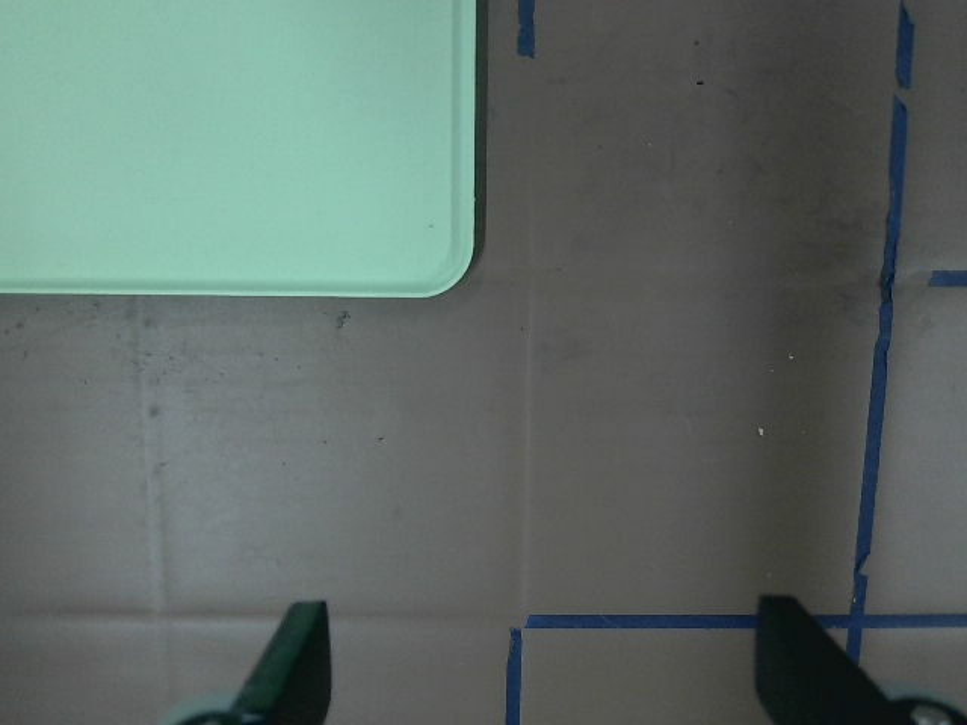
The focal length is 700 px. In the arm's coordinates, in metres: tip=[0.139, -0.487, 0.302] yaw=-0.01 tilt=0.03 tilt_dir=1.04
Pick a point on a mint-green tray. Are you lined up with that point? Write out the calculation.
Mint-green tray: at (200, 147)
Where the gripper would land: (501, 419)
Error right in the picture ≈ -0.182 m
Error up in the picture ≈ 0.176 m
Picture right, in the arm's axes = (cos(yaw), sin(yaw)) = (cos(-0.01), sin(-0.01)) = (1.000, -0.010)
Picture up, in the arm's axes = (-sin(yaw), cos(yaw)) = (0.010, 1.000)
Move = error right × picture right + error up × picture up = -0.182 × (1.000, -0.010) + 0.176 × (0.010, 1.000) = (-0.180, 0.178) m
New position = tip + move = (0.139, -0.487) + (-0.180, 0.178) = (-0.041, -0.309) m
Length of the move = √((-0.180)² + 0.178²) = 0.253 m
Lined up (within 0.02 m)? 0.253 ≥ 0.02, so no
